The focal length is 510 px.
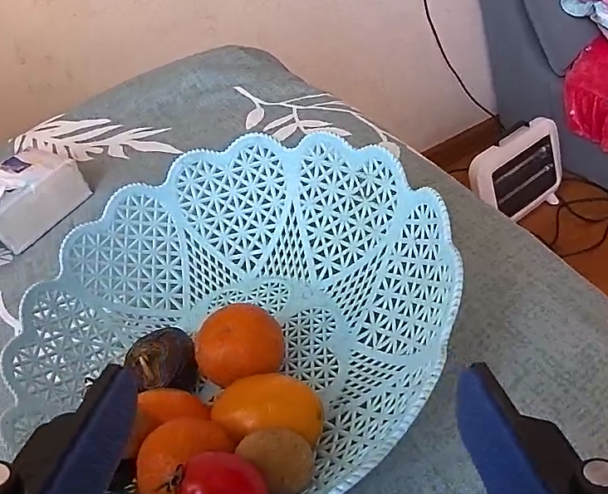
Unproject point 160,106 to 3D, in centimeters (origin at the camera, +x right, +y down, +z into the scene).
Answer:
(-15.6, -15.3, 52.9)

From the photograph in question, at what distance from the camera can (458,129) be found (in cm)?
156.7

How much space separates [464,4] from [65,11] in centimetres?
110.4

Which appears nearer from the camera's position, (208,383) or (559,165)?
(208,383)

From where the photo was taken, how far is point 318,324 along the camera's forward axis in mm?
247

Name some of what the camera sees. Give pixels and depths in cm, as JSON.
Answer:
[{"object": "brown kiwi", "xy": [277, 461], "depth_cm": 15.8}, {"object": "light blue lattice basket", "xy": [365, 236], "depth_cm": 25.1}, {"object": "small heater", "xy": [517, 168], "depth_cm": 122.8}, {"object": "tissue pack", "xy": [22, 198], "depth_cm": 38.3}]

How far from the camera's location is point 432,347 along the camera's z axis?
0.172 metres

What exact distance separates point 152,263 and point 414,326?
0.159 meters

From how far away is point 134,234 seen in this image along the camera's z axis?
0.939 feet

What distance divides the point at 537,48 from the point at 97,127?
48.58 inches

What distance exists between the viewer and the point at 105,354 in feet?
0.843

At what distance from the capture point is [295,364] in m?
0.234

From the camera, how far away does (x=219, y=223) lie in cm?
29.3

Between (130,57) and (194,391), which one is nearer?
(194,391)

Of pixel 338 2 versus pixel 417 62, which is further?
pixel 417 62

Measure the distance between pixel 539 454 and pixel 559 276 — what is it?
0.530 ft

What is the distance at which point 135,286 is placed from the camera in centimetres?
28.3

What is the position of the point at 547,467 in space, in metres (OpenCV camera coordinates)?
(0.043, 0.039, 0.077)
